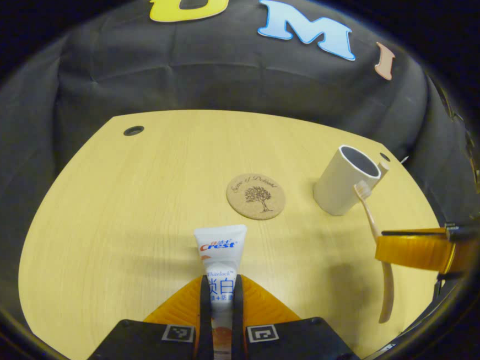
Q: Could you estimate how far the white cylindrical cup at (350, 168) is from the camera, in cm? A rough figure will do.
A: It's about 20 centimeters away.
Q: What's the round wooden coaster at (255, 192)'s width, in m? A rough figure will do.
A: Just about 0.10 meters.
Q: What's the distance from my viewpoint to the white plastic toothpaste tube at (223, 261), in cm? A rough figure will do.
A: I'd say 14 centimeters.
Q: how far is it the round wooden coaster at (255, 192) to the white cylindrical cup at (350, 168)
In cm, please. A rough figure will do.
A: About 16 centimeters.
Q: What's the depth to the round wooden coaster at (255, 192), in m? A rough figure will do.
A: I'd say 0.30 meters.
